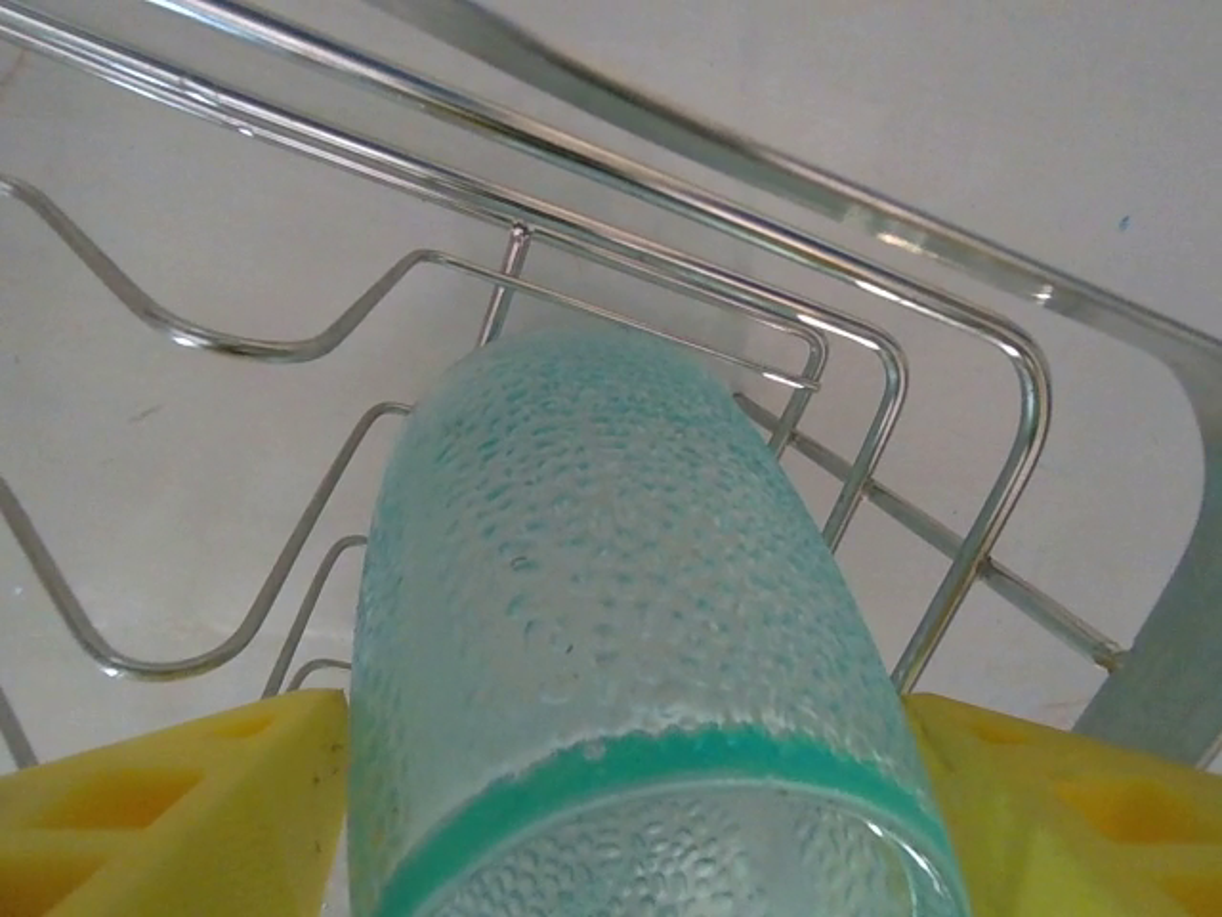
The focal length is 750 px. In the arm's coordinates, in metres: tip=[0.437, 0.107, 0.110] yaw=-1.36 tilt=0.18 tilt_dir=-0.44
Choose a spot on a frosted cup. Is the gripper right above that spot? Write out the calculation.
Frosted cup: pixel (625, 705)
Spot straight below the gripper: (618, 726)
Error right in the picture ~ -0.002 m
Error up in the picture ~ 0.022 m
Picture right, in the arm's axes = (cos(yaw), sin(yaw)) = (cos(-1.36), sin(-1.36)) = (0.209, -0.978)
Picture up, in the arm's axes = (-sin(yaw), cos(yaw)) = (0.978, 0.209)
Move = error right * picture right + error up * picture up = -0.002 * (0.209, -0.978) + 0.022 * (0.978, 0.209) = (0.021, 0.007) m
New position = tip + move = (0.437, 0.107) + (0.021, 0.007) = (0.458, 0.114) m
Length of the move = sqrt(0.021**2 + 0.007**2) = 0.022 m
Lined up (within 0.02 m)? 0.022 >= 0.02, so no
